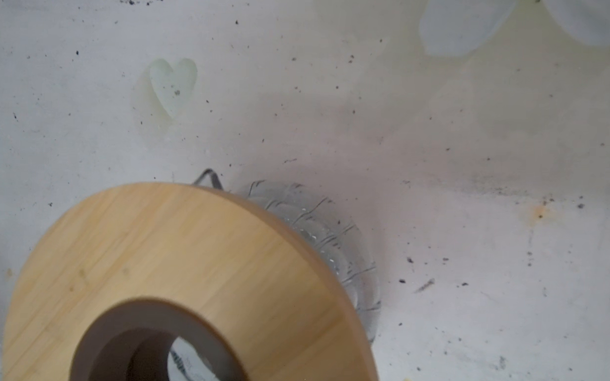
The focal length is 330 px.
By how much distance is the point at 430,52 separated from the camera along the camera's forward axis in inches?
6.73

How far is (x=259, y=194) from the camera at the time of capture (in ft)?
0.63

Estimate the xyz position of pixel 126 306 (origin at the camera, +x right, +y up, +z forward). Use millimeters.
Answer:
(-48, -30, 86)

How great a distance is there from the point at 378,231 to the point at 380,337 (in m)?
0.05

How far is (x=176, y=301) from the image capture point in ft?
0.27

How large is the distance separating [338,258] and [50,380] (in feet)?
0.43

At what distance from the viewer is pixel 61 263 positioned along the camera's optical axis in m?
0.09

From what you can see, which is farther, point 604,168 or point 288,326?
point 604,168

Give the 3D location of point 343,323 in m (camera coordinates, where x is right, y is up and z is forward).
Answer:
(0.008, -0.028, 0.072)

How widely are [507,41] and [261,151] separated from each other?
5.06 inches

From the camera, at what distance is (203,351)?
80 mm

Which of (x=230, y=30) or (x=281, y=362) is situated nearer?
(x=281, y=362)

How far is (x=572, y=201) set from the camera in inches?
6.05

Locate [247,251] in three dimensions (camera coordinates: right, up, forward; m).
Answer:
(-0.014, -0.014, 0.078)

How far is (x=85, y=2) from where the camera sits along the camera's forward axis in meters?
0.23

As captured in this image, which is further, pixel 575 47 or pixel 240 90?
pixel 240 90

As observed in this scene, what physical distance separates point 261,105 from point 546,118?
139 millimetres

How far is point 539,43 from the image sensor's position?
0.522 ft

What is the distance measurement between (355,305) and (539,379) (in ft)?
0.30

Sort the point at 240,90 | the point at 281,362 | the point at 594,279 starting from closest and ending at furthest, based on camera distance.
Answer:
the point at 281,362
the point at 594,279
the point at 240,90

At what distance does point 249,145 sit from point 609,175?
0.17 meters

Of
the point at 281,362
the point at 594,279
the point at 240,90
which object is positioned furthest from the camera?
the point at 240,90

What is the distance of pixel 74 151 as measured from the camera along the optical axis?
0.23 m
